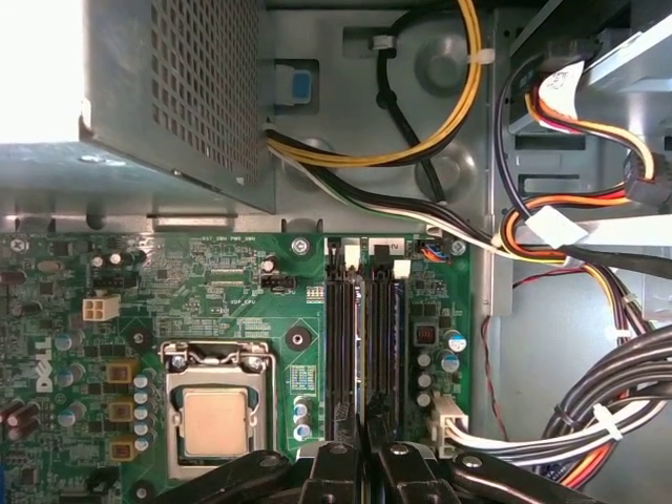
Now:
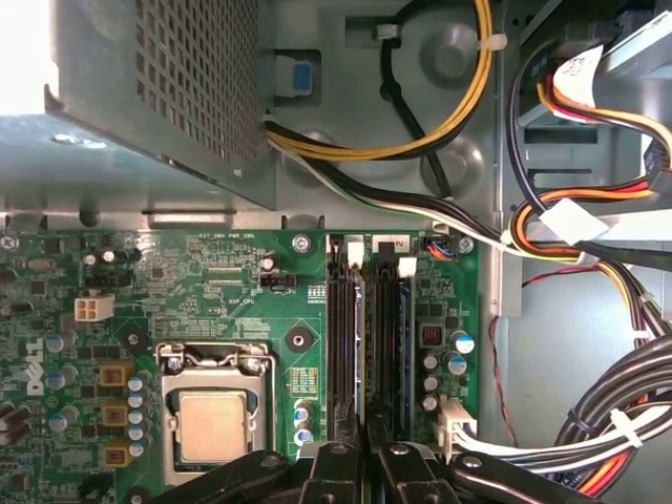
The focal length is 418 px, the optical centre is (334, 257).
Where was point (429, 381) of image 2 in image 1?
[423, 378]
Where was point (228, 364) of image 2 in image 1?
[230, 362]
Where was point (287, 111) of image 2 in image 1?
[286, 119]
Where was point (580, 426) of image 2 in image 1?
[565, 421]
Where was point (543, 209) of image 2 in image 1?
[528, 215]
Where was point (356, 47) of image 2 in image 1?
[353, 57]
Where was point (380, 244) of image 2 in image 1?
[376, 246]
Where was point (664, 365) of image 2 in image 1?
[643, 362]
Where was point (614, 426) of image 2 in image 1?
[597, 420]
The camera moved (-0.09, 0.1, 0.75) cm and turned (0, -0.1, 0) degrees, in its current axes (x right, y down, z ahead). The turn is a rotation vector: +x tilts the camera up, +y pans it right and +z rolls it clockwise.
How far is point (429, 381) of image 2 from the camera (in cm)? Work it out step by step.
Same point in image 1: (423, 378)
Lens distortion: small
With the camera's turn undone = (423, 378) rotated by (0, 0.1, 0) degrees = (424, 378)
Parallax in x = 424 - 429 = -5 px, too small to triangulate
Depth ~ 17.5 cm
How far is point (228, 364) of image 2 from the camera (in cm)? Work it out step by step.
Same point in image 1: (230, 362)
Lens distortion: small
With the camera's turn undone = (230, 362) rotated by (0, 0.1, 0) degrees = (231, 362)
Parallax in x = 231 - 228 = 3 px, too small to triangulate
Depth ~ 18.5 cm
